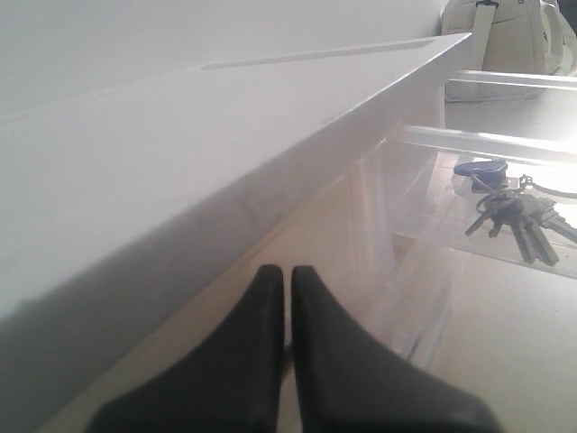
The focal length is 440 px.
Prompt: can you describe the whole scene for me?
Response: a thick white panel or tabletop edge fills the left side, running back toward the upper right. on the right there are clear, see-through ledges with a bunch of keys and a blue tag-like piece on one of them, and a pale bag sits in the top right corner. dark gripper fingers poke up from the bottom over a beige background.

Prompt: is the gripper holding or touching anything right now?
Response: nothing that i can see

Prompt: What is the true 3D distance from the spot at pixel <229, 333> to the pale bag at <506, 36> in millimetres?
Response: 1113mm.

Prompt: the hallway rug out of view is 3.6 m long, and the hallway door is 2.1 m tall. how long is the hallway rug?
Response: the hallway rug is 3.6 m long.

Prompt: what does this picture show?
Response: a close-up past a big white slab-like surface, with a bunch of keys on a clear ledge to the right and dark gripper fingers at the bottom.

